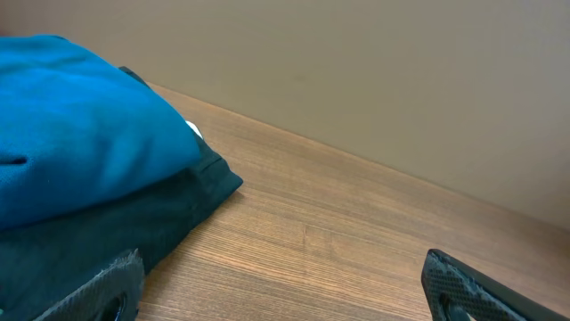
From this vantage point, how far off is the cloth at pixel (98,139)? Report lengths in mm. Reply in plain English. -> The camera is 200 millimetres from the cloth at pixel (98,139).
What's the left-right separation from the fingertips to the cloth at pixel (98,139)? Report lengths in mm. Reply in plain English. -> Probably 130 millimetres to the left.
